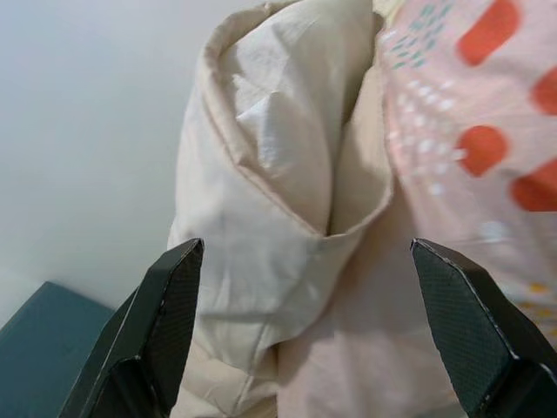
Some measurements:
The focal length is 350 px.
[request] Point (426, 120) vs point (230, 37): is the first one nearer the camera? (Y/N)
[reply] Y
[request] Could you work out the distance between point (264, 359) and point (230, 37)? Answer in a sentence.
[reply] A string stretched from point (264, 359) to point (230, 37) would measure 28 cm.
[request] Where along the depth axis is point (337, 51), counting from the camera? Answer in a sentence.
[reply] Measured from the camera, point (337, 51) is 33 cm away.
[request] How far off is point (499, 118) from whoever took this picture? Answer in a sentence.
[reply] Point (499, 118) is at a depth of 18 cm.
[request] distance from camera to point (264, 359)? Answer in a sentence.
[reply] Relative to the camera, point (264, 359) sits at a depth of 29 cm.
